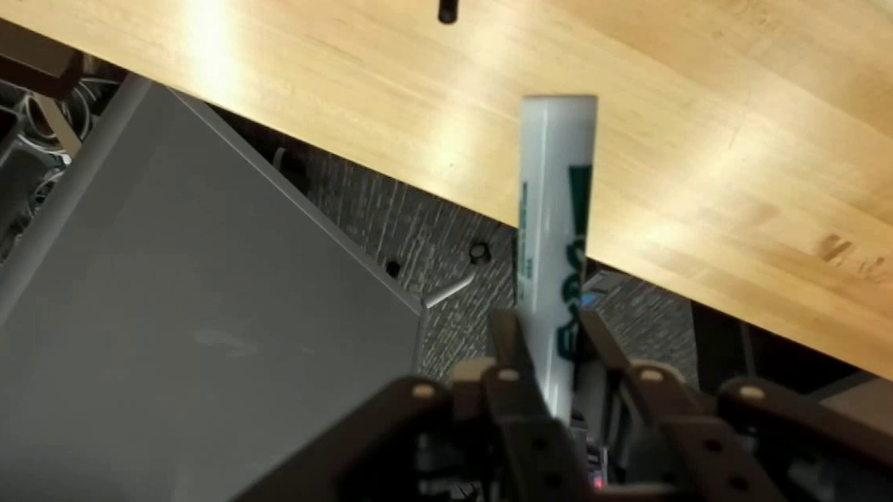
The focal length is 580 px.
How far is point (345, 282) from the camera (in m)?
1.600
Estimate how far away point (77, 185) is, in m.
1.003
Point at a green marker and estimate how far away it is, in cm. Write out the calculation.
Location: (555, 191)
Edges: (517, 255), (585, 260)
Size in the image = √((585 − 517)² + (260 − 255)²) = 68 px
Physical size ≈ 1.7 cm
Distance = focal length × physical size / size in the image = 580 × 1.7 / 68 = 14.5 cm
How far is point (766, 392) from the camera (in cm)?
11.8
